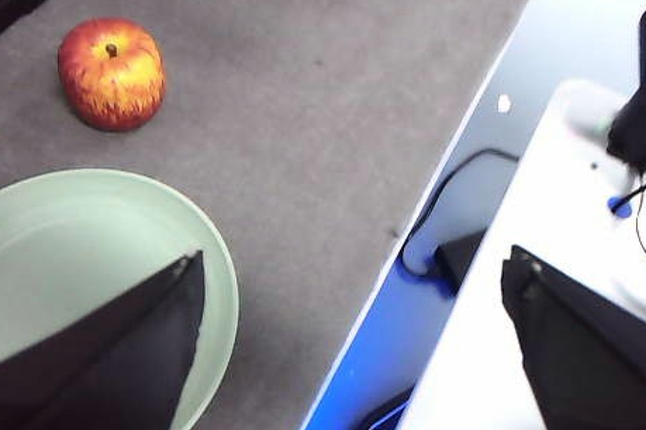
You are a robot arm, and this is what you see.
measured fingertip distance to the apple (metres): 0.356
lateral move to align with the green plate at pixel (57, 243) (metres; use signs: + is right): -0.198
range to the green plate (metres): 0.424
